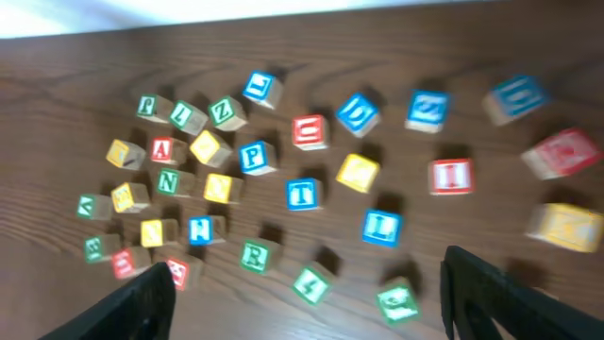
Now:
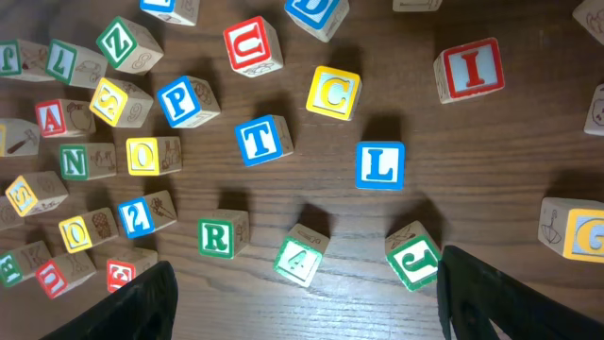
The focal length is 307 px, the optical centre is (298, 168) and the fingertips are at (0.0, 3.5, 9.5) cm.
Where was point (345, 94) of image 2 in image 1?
[366, 175]
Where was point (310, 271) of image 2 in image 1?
[319, 297]
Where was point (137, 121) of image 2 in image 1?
[216, 163]
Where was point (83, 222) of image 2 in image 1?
[160, 225]
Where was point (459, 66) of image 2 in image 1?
[442, 172]
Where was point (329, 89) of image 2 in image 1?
[356, 169]
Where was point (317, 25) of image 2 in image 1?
[355, 128]
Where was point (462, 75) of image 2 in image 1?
[444, 178]
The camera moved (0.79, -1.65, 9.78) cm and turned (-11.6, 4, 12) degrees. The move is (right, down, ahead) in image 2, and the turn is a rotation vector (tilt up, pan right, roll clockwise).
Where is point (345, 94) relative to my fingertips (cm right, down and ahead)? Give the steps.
Same point in image 1: (366, 175)
Lens distortion: small
Corrected for the turn = (366, 175) rotated by (11.6, -4, -12) degrees = (338, 101)
Parallax in x = 338 − 345 = -7 px, too small to triangulate
Estimated depth ≈ 19.7 cm
Right of the camera = (x − centre x) × depth / focal length = (345 − 298) × 19.7 / 307 = 3.0 cm
Down from the camera = (y − centre y) × depth / focal length = (94 − 168) × 19.7 / 307 = -4.7 cm
From the fingertips = (right, down, depth) − fingertips = (3.0, -4.7, 19.7) − (0.0, 3.5, 9.5) = (3.0, -8.2, 10.2) cm
Between the fingers? no
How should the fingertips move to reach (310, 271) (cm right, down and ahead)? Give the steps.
Same point in image 1: (319, 297)
Lens distortion: small
Corrected for the turn = (319, 297) rotated by (11.6, -4, -12) degrees = (315, 224)
Parallax in y = 224 − 271 = -47 px
Pixels from centre = 224 − 168 = 56 px
Depth = (focal length × move down − pixels from centre × move ahead) / parallax = (307 × (-1.65) − 56 × 9.78) / (-47) = (-506.55 − 547.68) / (-47) = -1054.23 / (-47) = 22.4 cm
Right of the camera = (x − centre x) × depth / focal length = (310 − 298) × 22.4 / 307 = 0.9 cm
Down from the camera = (y − centre y) × depth / focal length = (271 − 168) × 22.4 / 307 = 7.5 cm
From the fingertips = (right, down, depth) − fingertips = (0.9, 7.5, 22.4) − (0.0, 3.5, 9.5) = (0.9, 4.0, 12.9) cm
Between the fingers? no
